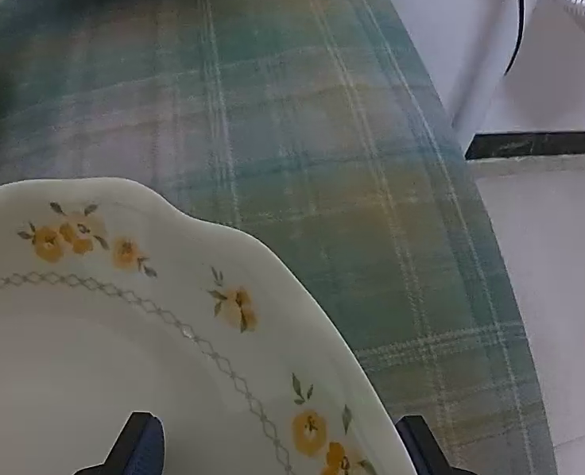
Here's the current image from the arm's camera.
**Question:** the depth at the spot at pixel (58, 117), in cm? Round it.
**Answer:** Approximately 19cm.

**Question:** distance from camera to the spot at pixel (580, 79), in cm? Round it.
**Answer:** The camera is 84cm from the spot at pixel (580, 79).

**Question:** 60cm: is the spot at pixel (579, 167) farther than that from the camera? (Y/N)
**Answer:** Y

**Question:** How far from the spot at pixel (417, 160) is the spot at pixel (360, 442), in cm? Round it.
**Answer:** About 11cm apart.

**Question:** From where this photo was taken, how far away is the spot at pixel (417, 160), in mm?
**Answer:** Roughly 172mm.

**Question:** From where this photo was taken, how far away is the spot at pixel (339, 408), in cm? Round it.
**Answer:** Looks like 10cm.

